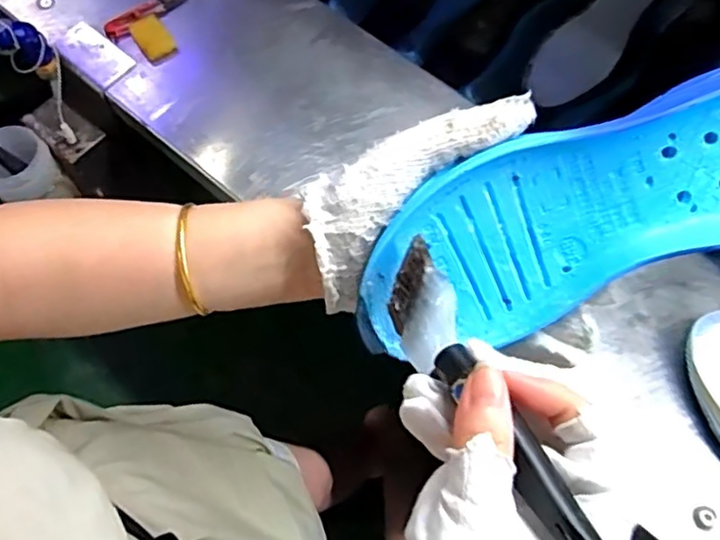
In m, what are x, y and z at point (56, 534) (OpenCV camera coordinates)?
(-0.110, 0.095, 0.233)

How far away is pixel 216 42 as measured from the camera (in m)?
0.656

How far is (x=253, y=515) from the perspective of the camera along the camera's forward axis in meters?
0.424

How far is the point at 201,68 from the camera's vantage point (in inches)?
25.33

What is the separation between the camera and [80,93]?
66.0 cm

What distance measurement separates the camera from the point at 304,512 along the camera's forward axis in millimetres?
484

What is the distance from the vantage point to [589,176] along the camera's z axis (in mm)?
319

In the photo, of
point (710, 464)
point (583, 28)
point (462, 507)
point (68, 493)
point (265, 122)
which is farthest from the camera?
point (583, 28)

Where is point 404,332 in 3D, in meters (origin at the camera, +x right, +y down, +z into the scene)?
(0.019, 0.027, 0.296)

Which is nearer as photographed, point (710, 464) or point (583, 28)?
point (710, 464)

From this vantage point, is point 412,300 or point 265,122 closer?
point 412,300

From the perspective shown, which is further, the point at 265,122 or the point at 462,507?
the point at 265,122

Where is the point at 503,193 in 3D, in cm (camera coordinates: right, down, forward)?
(7.0, -3.8, 32.1)

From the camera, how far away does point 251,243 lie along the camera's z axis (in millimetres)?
331

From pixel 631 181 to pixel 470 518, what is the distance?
7.16 inches

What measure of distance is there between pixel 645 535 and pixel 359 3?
0.616m

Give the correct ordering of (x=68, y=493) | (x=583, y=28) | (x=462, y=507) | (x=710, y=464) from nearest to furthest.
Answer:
(x=462, y=507)
(x=68, y=493)
(x=710, y=464)
(x=583, y=28)

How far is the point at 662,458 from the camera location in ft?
1.810

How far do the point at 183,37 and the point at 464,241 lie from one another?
47.2 cm

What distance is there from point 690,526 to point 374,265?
380 mm

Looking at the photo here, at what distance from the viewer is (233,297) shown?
1.128ft

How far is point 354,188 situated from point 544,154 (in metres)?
0.092

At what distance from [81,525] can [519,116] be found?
0.850 feet
